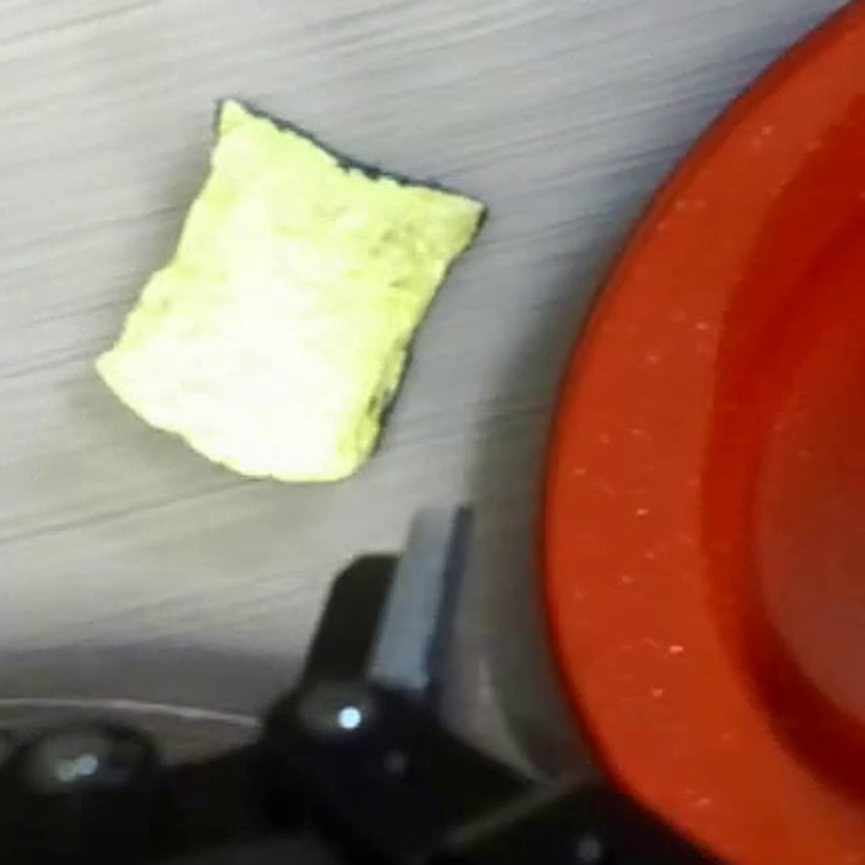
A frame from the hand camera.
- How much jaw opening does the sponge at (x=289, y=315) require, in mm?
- ~49 millimeters.
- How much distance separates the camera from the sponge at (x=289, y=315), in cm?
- ~28.6 centimeters.
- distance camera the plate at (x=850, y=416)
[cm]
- ~30.1 centimeters.
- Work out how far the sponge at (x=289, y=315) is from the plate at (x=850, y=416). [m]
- ~0.115 meters.
